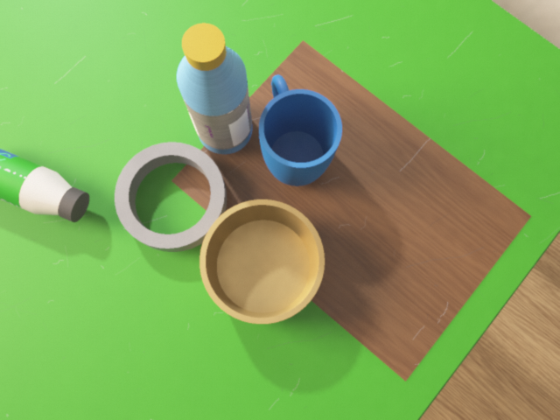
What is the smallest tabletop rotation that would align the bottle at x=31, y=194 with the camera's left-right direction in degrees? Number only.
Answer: 23
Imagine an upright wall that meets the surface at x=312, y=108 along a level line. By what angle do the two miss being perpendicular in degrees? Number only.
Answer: 89
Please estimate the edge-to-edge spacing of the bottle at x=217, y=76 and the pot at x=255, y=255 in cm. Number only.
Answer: 6.3
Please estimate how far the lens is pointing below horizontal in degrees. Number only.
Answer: 77
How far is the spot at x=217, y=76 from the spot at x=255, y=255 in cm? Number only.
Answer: 17.6
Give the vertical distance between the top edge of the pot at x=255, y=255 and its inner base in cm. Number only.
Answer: 4.2
